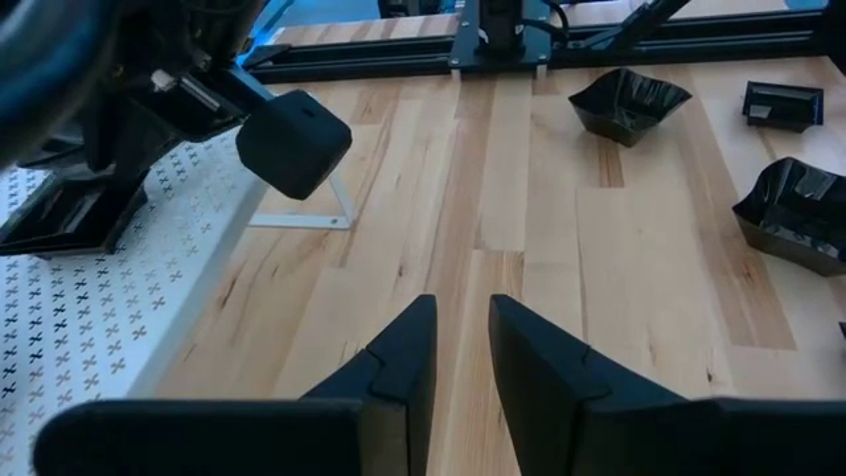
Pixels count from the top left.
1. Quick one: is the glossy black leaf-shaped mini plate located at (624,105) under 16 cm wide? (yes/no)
yes
